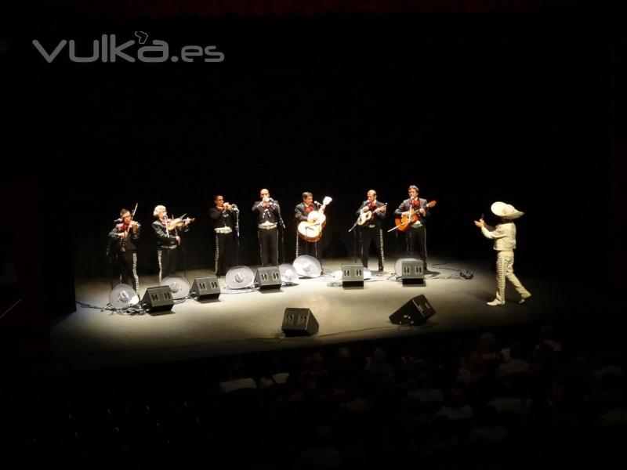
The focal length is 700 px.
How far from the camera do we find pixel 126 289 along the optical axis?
1167 centimetres

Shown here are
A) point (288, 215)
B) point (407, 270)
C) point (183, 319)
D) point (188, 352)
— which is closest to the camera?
point (188, 352)

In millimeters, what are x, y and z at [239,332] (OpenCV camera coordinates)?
(-1090, 1436, 10312)

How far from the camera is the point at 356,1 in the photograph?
10859 millimetres

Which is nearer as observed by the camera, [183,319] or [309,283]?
[183,319]

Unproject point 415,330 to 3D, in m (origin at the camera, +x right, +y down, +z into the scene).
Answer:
(1.47, 1.38, 10.10)

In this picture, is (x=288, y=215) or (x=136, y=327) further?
(x=288, y=215)

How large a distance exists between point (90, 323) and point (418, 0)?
23.8 feet

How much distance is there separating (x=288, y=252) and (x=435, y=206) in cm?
366

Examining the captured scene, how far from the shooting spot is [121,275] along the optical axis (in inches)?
499

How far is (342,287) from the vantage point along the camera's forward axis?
43.6 ft

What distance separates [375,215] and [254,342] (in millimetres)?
5252

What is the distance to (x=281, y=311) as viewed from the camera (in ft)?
37.9

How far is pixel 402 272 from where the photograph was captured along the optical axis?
13.2m

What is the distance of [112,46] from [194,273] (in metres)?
5.78

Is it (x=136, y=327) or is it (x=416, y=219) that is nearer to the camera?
(x=136, y=327)

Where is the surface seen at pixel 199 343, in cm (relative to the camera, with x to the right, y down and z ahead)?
(-160, 152, 982)

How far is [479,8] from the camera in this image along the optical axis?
1119cm

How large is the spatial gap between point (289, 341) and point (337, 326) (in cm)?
102

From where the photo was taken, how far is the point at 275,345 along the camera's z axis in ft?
31.6

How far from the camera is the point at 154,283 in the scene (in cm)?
1420

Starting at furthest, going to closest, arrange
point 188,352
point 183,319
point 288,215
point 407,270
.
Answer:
point 288,215 > point 407,270 > point 183,319 > point 188,352

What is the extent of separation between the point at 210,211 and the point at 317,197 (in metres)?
2.86
